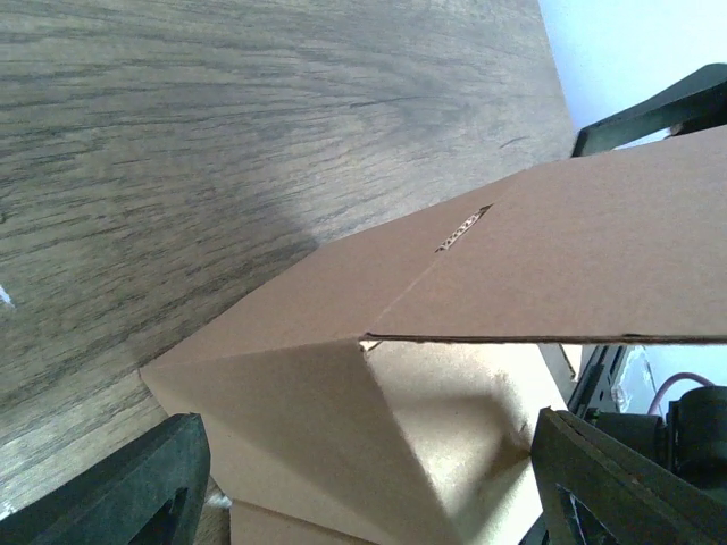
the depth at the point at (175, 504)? Roughly 0.083 meters.
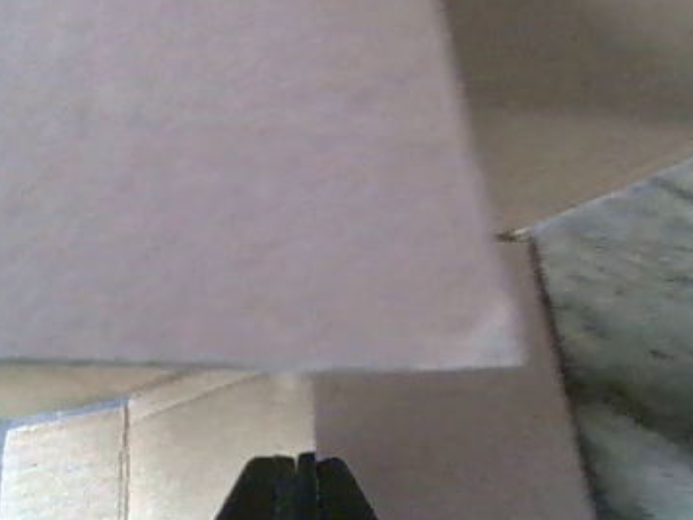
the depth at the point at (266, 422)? Roughly 0.153 meters.
